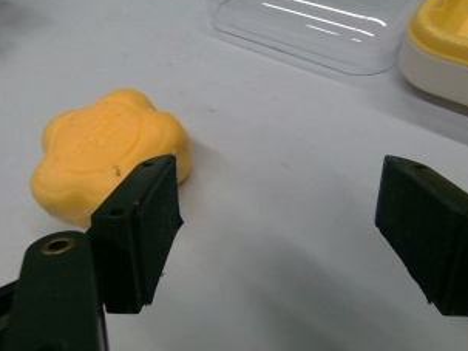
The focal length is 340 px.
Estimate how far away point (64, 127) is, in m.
0.14
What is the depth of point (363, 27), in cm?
21.0
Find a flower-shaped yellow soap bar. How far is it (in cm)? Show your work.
Position in the image: (105, 136)
Edges: (33, 190), (176, 121)
Span in pixels = sqrt((176 - 33)^2 + (190 - 121)^2) = 159 px
Physical span ≈ 6.0 cm
Depth = focal length * physical span / span in pixels = 340 * 6.0 / 159 = 12.8 cm
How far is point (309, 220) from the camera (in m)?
0.14
